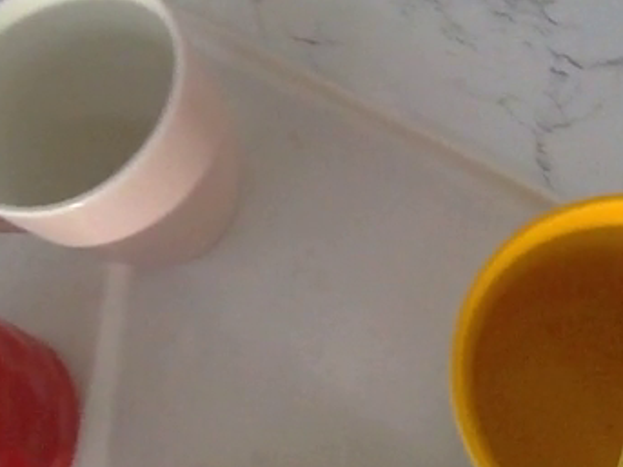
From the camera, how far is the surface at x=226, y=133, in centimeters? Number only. 23.9
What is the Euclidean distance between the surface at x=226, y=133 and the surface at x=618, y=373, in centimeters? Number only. 14.9
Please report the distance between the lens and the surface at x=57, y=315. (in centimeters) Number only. 29.1
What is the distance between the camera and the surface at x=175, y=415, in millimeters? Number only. 270
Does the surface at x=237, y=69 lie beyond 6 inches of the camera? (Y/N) Y
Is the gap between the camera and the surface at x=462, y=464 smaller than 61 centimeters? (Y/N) Y
